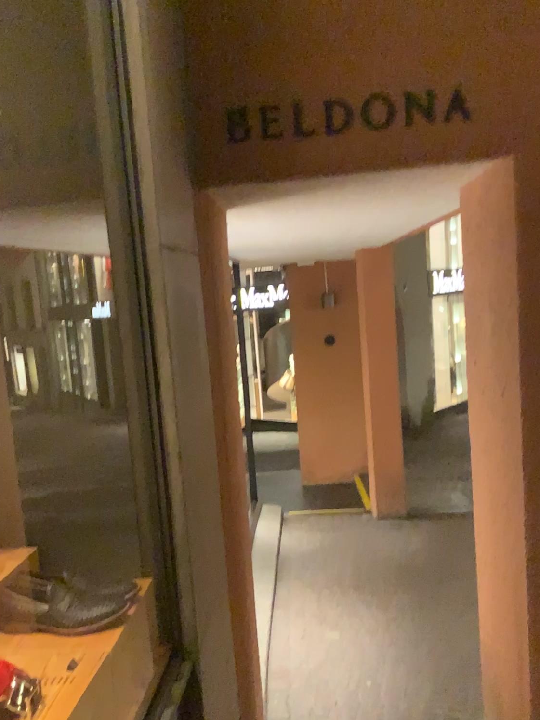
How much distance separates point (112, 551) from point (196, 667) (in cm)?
39

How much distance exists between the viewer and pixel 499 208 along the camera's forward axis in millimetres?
2521

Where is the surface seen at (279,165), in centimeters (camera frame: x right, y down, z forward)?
(3, -57, 229)

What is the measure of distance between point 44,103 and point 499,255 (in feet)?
4.94

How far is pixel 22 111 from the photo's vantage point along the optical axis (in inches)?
69.5

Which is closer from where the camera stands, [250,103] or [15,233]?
[15,233]

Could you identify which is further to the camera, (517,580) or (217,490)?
(517,580)

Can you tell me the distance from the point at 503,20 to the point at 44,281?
1.47 metres

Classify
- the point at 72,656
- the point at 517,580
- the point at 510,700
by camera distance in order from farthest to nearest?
1. the point at 510,700
2. the point at 517,580
3. the point at 72,656

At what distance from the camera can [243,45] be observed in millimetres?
2235

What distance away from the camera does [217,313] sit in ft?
7.90

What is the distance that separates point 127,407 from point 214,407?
519 mm

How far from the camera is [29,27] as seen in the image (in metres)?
1.74

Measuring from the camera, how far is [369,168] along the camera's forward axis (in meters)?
2.32

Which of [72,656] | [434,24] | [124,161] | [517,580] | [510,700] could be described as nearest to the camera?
[72,656]

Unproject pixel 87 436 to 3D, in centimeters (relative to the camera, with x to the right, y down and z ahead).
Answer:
(-44, 18, 184)

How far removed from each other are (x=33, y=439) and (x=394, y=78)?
1419mm

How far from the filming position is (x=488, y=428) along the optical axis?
9.11 feet

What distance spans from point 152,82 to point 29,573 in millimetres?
1182

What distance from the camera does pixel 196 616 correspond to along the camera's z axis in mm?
1976

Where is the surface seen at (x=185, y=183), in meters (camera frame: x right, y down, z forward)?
(-0.24, -0.50, 2.18)

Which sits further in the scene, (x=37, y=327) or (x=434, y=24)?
(x=434, y=24)

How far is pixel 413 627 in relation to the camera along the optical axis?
4.27 meters
